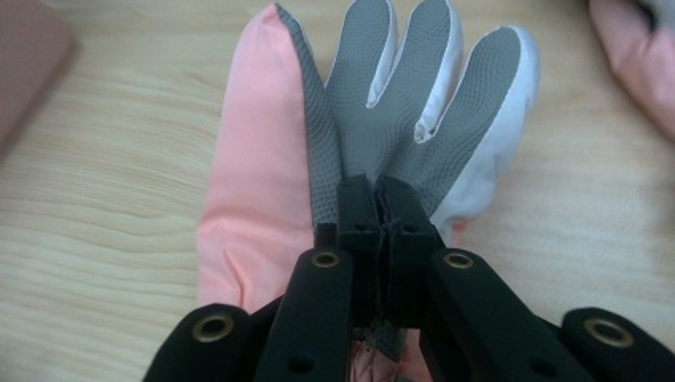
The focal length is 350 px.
Give a pixel on the grey palm fabric, and its distance along the optical axis in centimetres. Answer in JSON.
=> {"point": [414, 96], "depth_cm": 13.4}
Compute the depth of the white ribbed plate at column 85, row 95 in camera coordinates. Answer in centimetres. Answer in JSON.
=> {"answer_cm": null}
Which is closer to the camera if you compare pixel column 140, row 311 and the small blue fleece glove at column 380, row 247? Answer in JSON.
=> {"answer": null}
